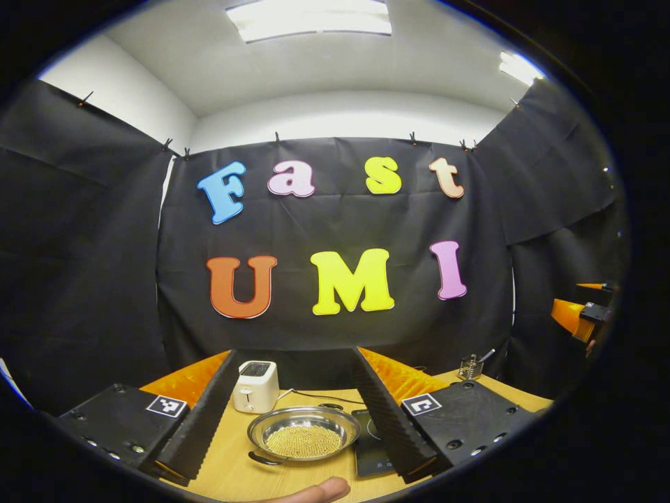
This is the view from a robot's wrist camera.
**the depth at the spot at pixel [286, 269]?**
~0.929 m.

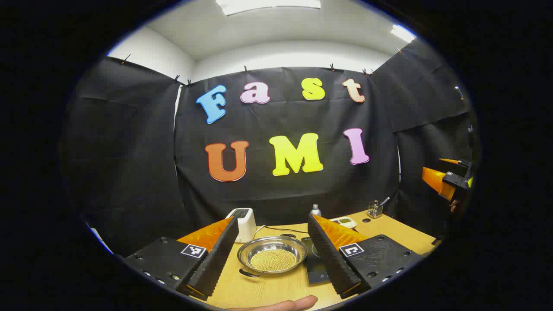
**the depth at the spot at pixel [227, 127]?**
~0.935 m.

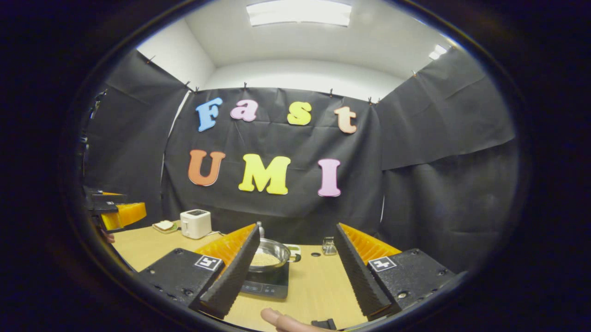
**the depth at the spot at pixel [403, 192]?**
~0.796 m.

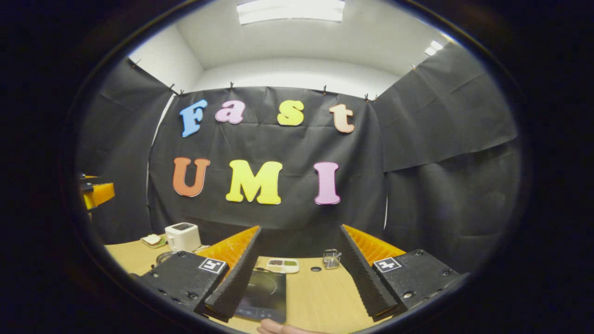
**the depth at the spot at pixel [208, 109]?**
~0.963 m.

